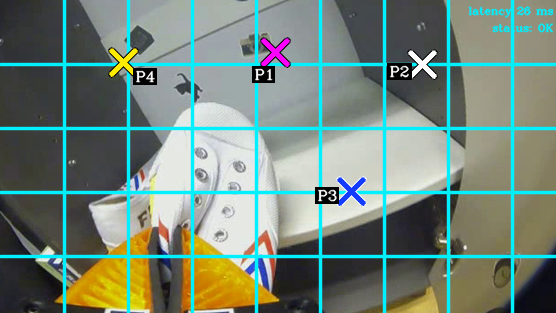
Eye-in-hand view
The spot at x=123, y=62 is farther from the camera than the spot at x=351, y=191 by one hundred twenty-eight millimetres.
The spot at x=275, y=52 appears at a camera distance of three hundred eighty-seven millimetres.
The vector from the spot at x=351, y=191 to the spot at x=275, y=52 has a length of two hundred fifty-three millimetres.
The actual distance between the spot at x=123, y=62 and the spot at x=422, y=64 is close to three hundred eighty-six millimetres.
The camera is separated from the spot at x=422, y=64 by two hundred thirty-three millimetres.
